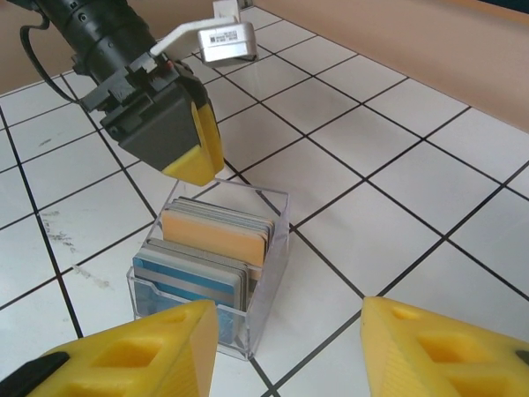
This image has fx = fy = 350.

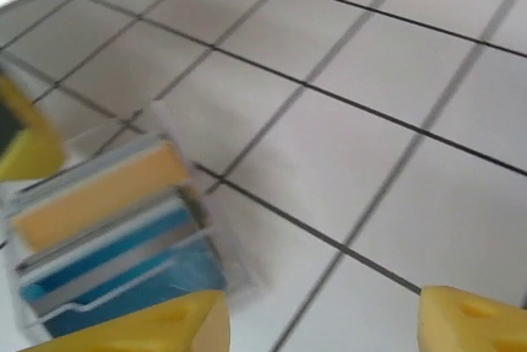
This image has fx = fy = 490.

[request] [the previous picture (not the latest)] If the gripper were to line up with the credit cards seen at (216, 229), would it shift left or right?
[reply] left
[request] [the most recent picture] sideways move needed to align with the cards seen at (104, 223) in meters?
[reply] 0.110 metres to the left
